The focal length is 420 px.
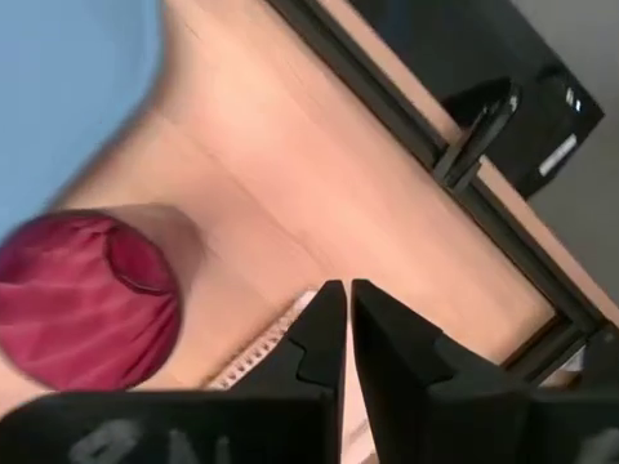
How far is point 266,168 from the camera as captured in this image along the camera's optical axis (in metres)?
0.279

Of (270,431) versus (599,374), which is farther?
(599,374)

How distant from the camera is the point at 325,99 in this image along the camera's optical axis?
270 millimetres

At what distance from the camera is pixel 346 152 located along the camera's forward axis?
0.278 meters

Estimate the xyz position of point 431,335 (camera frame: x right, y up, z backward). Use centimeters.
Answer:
(2.2, -1.9, -7.4)

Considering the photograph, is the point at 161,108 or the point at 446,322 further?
the point at 446,322

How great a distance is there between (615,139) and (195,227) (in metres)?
1.015

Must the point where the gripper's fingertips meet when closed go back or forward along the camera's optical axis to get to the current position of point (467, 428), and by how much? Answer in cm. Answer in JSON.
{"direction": "back", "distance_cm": 6.1}

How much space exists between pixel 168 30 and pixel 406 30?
14.9 cm

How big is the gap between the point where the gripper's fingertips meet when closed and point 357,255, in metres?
0.187

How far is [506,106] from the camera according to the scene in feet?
0.792

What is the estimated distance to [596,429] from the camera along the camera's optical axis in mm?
34

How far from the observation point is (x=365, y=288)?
10.2cm

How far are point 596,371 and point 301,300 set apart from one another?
0.722ft

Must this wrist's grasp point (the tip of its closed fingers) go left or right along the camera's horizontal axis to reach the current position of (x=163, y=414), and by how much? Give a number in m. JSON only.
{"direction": "left", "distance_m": 0.022}

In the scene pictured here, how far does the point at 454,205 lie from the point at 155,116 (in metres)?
0.209

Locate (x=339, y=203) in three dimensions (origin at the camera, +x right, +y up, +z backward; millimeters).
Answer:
(21, 20, -286)

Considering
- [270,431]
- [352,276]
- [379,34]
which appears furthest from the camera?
[352,276]

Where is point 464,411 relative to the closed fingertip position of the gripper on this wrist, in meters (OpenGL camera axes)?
(0.008, -0.002, 0.060)

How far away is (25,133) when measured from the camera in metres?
0.266

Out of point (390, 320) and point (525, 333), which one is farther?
point (525, 333)

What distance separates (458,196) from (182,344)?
22.0 cm

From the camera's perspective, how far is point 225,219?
28.5 centimetres

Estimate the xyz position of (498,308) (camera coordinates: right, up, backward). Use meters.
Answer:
(0.140, -0.057, -0.307)

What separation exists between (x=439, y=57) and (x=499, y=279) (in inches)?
6.32

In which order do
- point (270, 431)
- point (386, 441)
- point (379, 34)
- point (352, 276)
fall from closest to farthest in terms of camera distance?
point (270, 431), point (386, 441), point (379, 34), point (352, 276)

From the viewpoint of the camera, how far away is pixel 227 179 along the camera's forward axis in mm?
279
